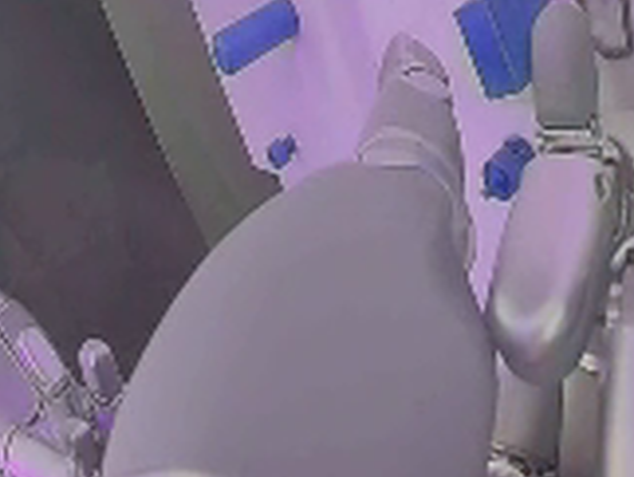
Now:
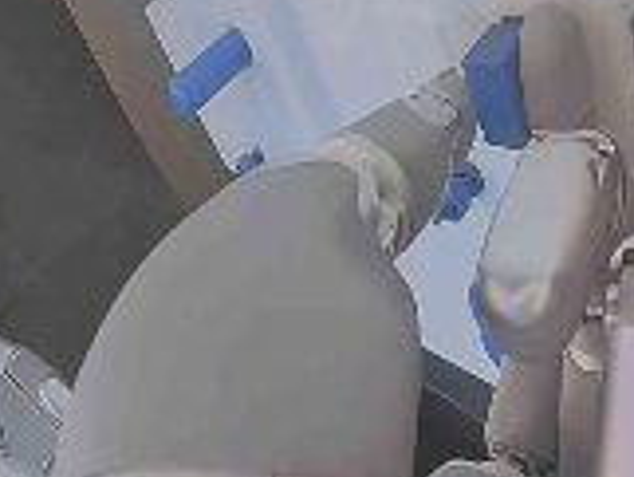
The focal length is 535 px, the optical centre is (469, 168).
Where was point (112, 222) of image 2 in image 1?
[124, 234]
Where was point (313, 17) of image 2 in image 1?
out of view
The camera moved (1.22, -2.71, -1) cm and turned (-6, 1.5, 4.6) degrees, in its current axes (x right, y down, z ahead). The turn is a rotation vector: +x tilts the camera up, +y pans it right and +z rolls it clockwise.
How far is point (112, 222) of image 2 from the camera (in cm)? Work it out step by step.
Same point in image 1: (124, 234)
Lens distortion: too large to triangulate
Depth by eye: about 107.5 cm
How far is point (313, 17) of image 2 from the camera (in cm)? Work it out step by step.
Same point in image 1: out of view, so can't triangulate
Depth by eye: about 19.9 cm
